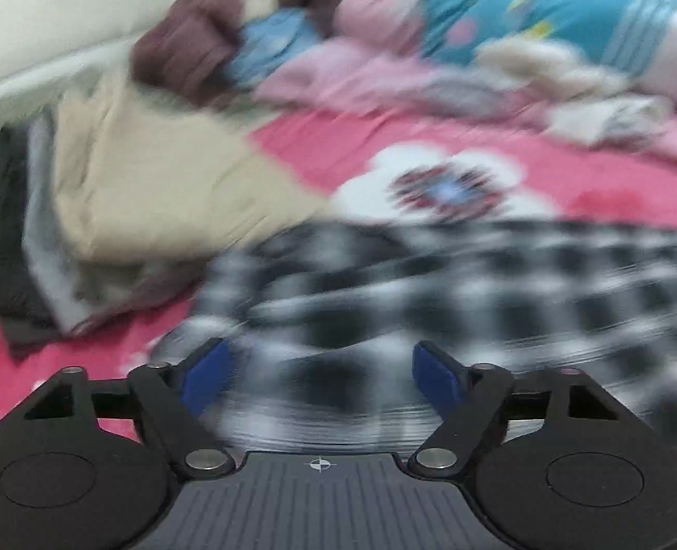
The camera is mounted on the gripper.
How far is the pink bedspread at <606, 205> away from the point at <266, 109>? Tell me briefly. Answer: roughly 59.5 cm
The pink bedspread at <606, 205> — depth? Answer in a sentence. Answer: Its depth is about 35.9 cm.
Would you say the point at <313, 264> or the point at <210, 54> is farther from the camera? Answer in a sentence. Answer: My answer is the point at <210, 54>.
